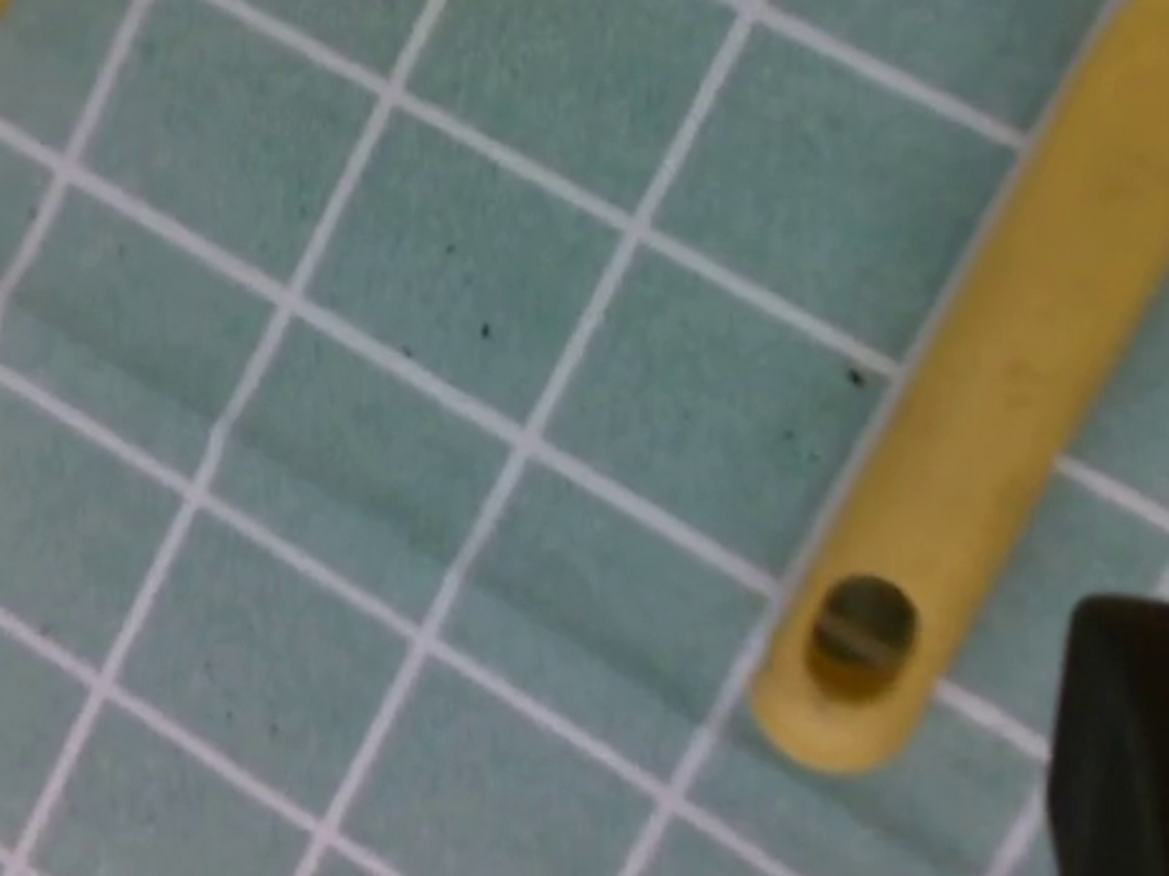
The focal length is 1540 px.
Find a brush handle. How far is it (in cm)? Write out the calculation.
Location: (1142, 138)
Edges: (994, 226), (1138, 312)
Apparent size = sqrt((1138 - 994)^2 + (312 - 226)^2) = 168 px
Real size ≈ 2.4 cm
Depth = focal length * real size / apparent size = 1540 * 2.4 / 168 = 22.0 cm
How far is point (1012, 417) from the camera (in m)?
0.225
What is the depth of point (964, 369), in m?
0.226
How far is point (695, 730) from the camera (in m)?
0.259
